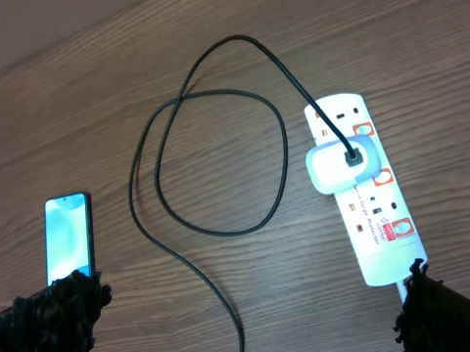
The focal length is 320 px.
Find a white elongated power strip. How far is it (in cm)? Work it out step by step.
Position in the image: (378, 220)
Opposite edges: (338, 207), (398, 185)
Span in pixels = √((398 - 338)² + (207 - 185)²) = 64 px
Real span ≈ 6.5 cm
Depth = focal length × real span / span in pixels = 320 × 6.5 / 64 = 32.5 cm
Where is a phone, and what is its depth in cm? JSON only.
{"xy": [67, 208], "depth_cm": 44.8}
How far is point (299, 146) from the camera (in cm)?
38.1
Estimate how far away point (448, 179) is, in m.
0.333
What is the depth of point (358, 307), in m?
0.339
